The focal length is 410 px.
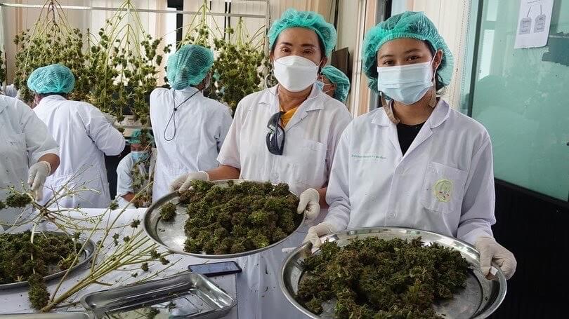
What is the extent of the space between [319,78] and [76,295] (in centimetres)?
238

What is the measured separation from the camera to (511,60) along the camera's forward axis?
6.79ft

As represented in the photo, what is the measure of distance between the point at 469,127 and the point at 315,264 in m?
0.72

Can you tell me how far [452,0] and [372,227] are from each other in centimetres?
185

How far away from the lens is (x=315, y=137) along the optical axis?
1764 millimetres

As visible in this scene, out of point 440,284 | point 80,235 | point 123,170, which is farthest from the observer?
point 123,170

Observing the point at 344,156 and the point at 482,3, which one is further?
the point at 482,3

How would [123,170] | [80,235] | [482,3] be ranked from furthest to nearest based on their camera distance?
[123,170] → [482,3] → [80,235]

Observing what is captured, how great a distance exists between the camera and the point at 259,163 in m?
1.80

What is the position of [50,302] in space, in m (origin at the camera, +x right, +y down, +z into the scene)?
(-0.64, 0.39, 1.13)

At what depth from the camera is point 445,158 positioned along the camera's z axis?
1.39 m

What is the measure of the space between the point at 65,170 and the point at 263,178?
6.65ft

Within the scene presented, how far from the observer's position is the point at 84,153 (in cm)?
313

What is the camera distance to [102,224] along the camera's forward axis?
1830 millimetres

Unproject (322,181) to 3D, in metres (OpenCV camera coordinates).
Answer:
(0.16, 0.10, 1.77)

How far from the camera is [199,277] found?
4.14 feet

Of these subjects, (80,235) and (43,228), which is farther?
(43,228)

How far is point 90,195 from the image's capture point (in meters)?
3.15

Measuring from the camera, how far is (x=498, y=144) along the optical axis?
2164 millimetres

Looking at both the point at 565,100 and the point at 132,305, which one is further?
the point at 565,100

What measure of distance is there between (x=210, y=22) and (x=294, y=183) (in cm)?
418

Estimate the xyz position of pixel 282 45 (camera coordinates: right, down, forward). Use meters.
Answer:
(-0.01, -0.50, 1.80)

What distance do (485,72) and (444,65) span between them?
90 centimetres
